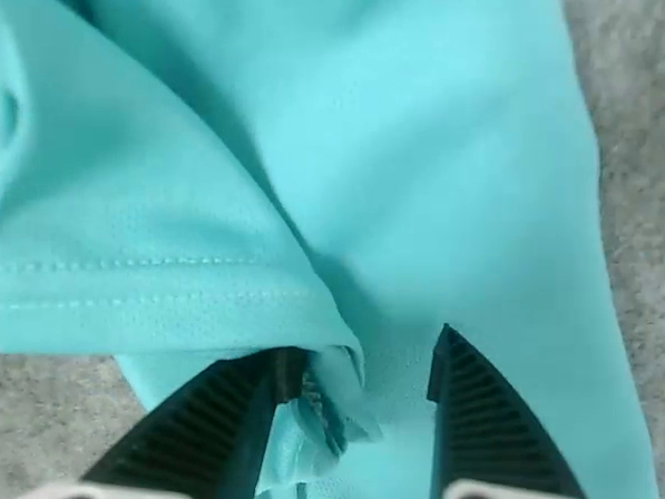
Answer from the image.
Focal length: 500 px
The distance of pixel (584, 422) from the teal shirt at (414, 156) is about 9.0 centimeters.
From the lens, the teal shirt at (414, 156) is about 11.4 centimeters away.
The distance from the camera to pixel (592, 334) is 13.0 centimeters.
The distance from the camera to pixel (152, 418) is 9.2 centimeters.
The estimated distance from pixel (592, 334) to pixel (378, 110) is 8.0 centimeters.
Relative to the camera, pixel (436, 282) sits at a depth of 12.4 centimeters.
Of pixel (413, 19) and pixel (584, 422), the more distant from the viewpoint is pixel (584, 422).
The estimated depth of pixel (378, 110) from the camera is 11.1 centimeters.
